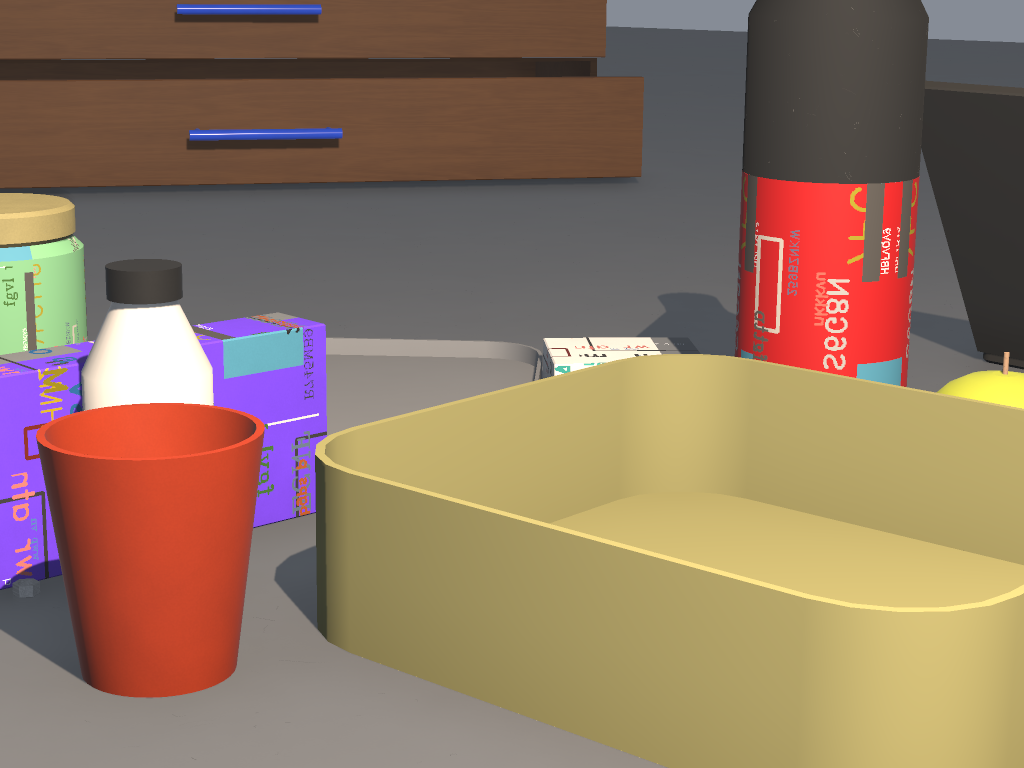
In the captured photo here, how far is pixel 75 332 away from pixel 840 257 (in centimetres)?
36.4

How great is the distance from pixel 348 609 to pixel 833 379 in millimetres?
277

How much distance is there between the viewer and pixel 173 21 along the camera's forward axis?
6.888 feet

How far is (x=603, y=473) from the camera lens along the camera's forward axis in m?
0.904

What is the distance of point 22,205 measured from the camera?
0.840m

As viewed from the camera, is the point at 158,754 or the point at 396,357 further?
the point at 396,357

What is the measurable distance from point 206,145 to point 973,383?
1.265 m

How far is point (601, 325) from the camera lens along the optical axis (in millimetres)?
1343

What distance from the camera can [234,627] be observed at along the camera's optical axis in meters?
0.695

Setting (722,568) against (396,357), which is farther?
(396,357)

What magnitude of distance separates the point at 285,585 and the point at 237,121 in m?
1.256

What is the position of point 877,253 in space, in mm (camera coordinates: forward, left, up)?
(918, -178, 64)

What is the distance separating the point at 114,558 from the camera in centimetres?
66.2

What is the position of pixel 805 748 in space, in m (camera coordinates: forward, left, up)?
(0.590, -0.092, -0.114)

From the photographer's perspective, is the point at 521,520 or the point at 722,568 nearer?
the point at 521,520

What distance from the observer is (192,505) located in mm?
660

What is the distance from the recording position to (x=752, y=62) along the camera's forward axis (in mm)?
926
